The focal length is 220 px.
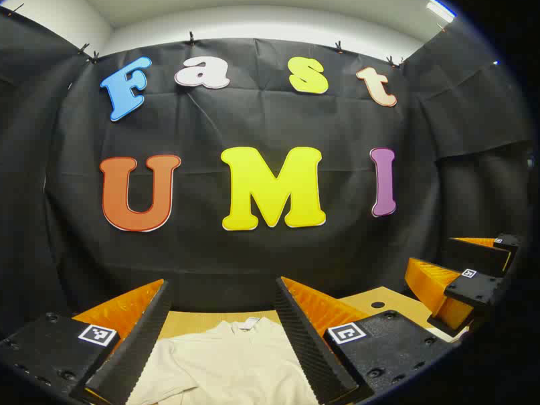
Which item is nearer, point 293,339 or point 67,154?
point 293,339

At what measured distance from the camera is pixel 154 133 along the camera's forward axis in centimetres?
63.0

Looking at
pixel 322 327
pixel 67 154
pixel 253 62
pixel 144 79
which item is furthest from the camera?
pixel 253 62

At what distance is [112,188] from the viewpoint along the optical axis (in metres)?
0.583

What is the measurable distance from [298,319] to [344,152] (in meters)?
0.750

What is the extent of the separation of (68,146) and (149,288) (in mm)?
822

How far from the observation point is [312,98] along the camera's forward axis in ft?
2.420

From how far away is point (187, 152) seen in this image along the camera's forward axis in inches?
25.32

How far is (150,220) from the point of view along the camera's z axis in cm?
60.7

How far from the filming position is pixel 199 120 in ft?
2.150

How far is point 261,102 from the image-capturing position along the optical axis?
700 mm

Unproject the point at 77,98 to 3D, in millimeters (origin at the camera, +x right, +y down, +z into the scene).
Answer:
(-767, -496, 507)

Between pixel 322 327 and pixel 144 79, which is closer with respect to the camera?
pixel 322 327

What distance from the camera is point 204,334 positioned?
446 millimetres

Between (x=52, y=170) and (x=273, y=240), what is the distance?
2.865ft

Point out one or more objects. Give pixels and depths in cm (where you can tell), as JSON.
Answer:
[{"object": "cream short-sleeved garment", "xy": [227, 369]}, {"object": "black cloth wall", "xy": [227, 262], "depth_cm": 64.8}, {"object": "wooden table", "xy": [381, 300], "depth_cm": 62.6}]

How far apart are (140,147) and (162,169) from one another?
0.134m

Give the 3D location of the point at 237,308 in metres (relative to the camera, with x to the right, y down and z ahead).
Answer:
(-0.092, 0.418, 0.655)
